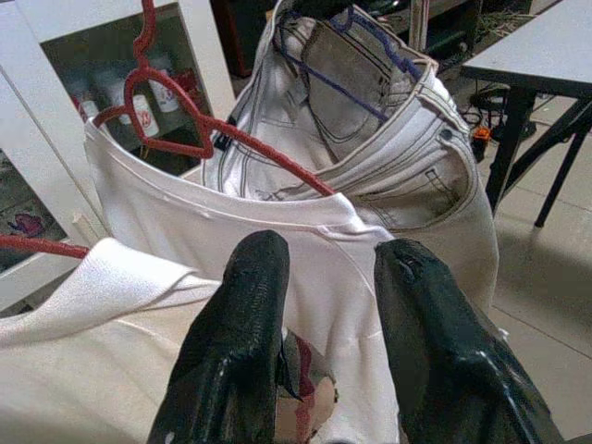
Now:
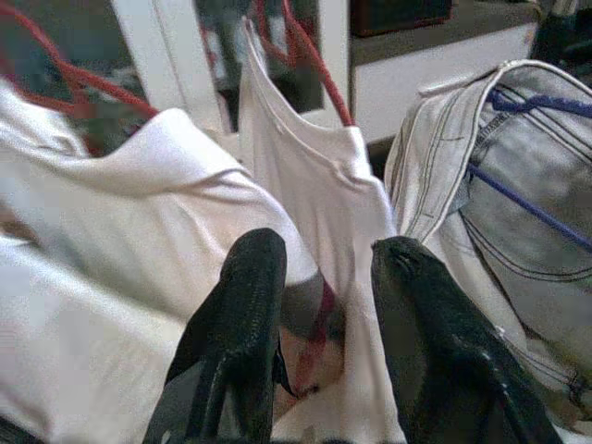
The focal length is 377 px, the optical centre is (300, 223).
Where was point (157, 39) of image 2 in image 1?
[26, 121]
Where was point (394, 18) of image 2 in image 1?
hidden
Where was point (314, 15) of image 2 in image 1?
[191, 66]
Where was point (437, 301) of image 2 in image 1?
on the gripper
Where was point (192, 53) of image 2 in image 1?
[71, 127]
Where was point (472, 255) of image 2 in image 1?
hidden
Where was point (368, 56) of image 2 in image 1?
hidden
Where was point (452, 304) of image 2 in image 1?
on the gripper
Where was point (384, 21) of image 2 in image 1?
hidden
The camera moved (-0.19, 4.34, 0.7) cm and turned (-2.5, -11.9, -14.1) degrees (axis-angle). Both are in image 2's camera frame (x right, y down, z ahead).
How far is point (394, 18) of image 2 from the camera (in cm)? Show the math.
Same point in image 1: hidden, so can't triangulate
Depth by eye ≈ 83.9 cm
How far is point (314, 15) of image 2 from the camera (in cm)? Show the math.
Same point in image 1: (191, 66)
Lens distortion: small
Without the rotation = (191, 66) rotated by (2.5, 11.9, 14.1) degrees = (313, 39)
Shift in y = 39 − 15 = 24 px
Pixels from centre = 39 − 223 = -184 px
Depth = (focal length × move down − pixels from centre × move ahead) ÷ shift = (377 × 4.34 − (-184) × 0.7) ÷ 24 = (1636.18 − (-128.8)) ÷ 24 = 1764.98 ÷ 24 = 73.5 cm
